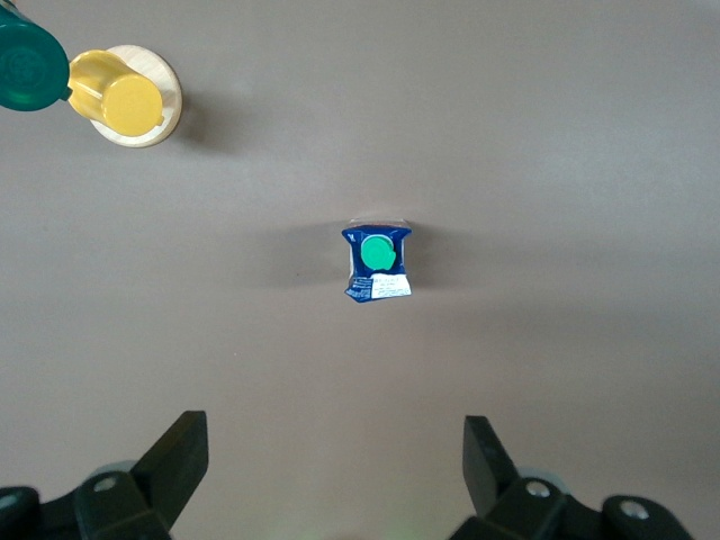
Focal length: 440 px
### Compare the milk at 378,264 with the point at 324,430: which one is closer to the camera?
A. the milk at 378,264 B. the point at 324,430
A

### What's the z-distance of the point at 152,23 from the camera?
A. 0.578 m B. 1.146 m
A

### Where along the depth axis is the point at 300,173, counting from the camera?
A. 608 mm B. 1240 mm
A

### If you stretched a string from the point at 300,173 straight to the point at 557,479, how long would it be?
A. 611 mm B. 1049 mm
A

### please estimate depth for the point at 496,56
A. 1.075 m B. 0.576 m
B

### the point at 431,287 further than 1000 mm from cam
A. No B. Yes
A

